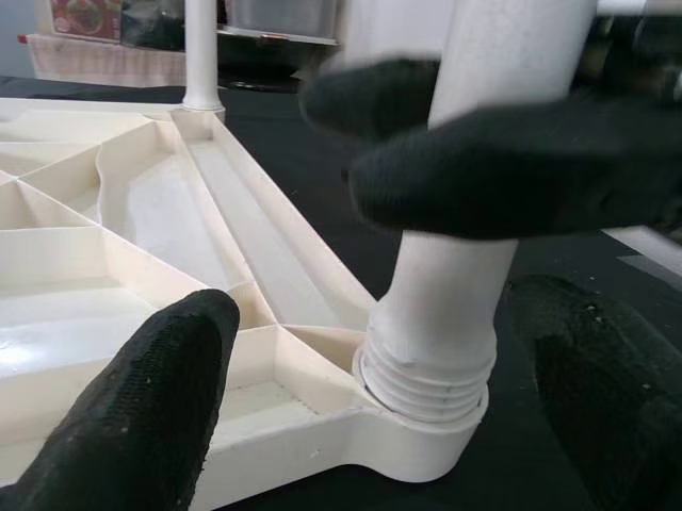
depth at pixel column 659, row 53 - 104 millimeters
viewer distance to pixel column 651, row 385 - 62 millimeters
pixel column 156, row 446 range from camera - 62 millimeters
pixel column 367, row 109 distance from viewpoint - 148 millimeters
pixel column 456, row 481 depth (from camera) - 179 millimeters
